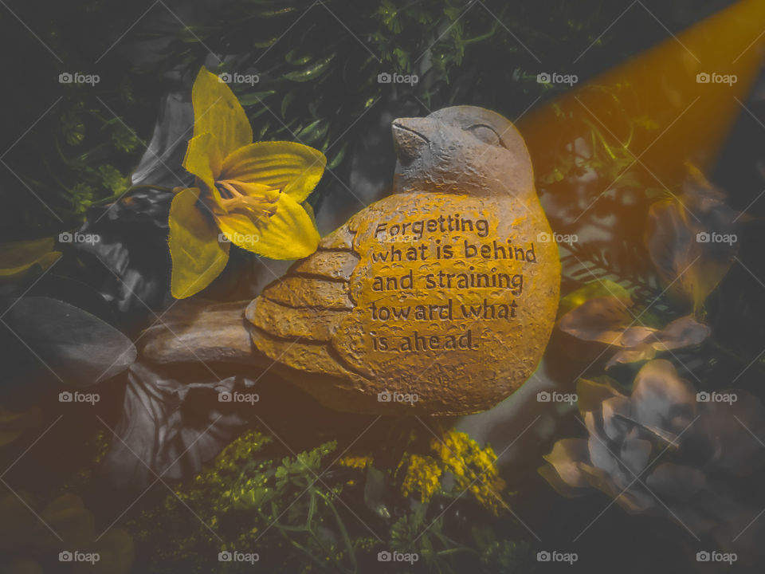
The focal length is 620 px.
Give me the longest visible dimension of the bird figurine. 127 mm
